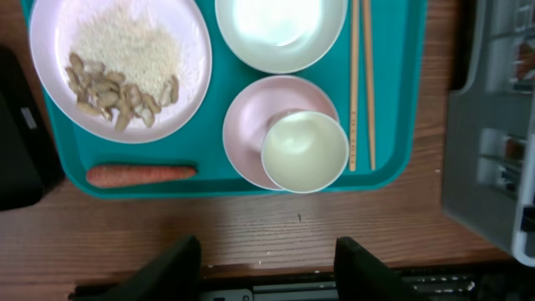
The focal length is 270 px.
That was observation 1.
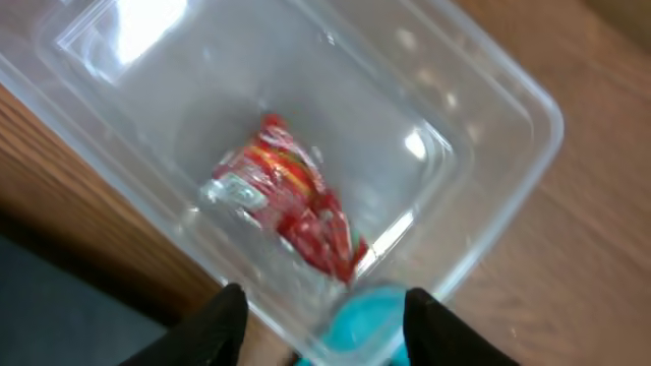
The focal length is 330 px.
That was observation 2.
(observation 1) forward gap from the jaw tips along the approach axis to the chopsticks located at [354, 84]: 238 mm
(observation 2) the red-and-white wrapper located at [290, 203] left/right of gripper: left
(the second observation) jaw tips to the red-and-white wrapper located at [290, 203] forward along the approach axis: 125 mm
